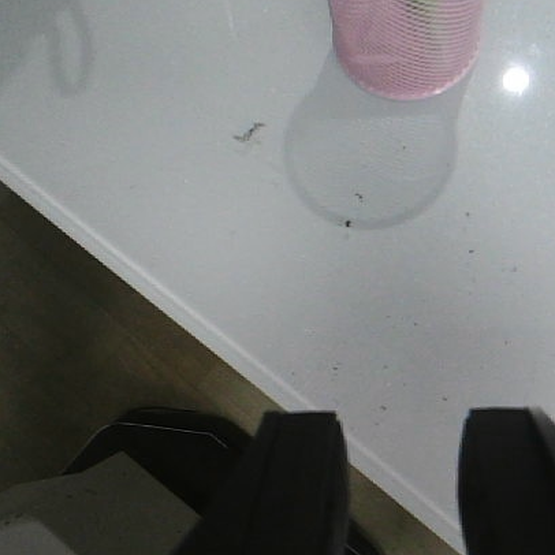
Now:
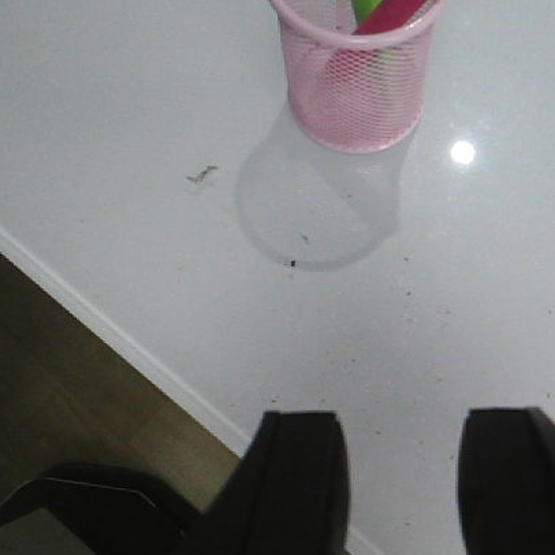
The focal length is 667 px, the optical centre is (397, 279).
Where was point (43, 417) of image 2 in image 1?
[115, 364]
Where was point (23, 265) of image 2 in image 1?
[78, 234]
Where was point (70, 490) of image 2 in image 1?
[145, 433]
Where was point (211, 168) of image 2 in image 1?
[258, 126]
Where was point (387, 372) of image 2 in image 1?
[450, 335]
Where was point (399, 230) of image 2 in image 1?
[458, 182]
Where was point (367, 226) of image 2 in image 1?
[423, 179]
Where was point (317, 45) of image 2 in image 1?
out of view
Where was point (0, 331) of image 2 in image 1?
[69, 283]
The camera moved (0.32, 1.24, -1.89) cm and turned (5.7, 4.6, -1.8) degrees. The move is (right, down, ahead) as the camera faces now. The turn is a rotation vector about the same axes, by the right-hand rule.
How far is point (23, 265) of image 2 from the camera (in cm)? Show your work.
Match in image 1: (78, 234)
Lens distortion: small
With the camera's turn undone = (78, 234) rotated by (-5.7, -4.6, 1.8) degrees = (11, 289)
Parallax in y = 289 - 265 = 24 px
Pixels from centre = 289 - 279 = 10 px
Depth = (focal length · move down - pixels from centre · move ahead) / parallax = (667 · 1.24 - 10 · (-1.89)) / 24 = (827.08 - (-18.9)) / 24 = 845.98 / 24 = 35.2 cm
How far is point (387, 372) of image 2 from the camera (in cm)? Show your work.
Match in image 1: (450, 335)
Lens distortion: small
With the camera's turn undone = (450, 335) rotated by (-5.7, -4.6, 1.8) degrees = (394, 403)
Parallax in y = 403 - 372 = 31 px
Pixels from centre = 403 - 279 = 124 px
Depth = (focal length · move down - pixels from centre · move ahead) / parallax = (667 · 1.24 - 124 · (-1.89)) / 31 = (827.08 - (-234.36)) / 31 = 1061.44 / 31 = 34.2 cm
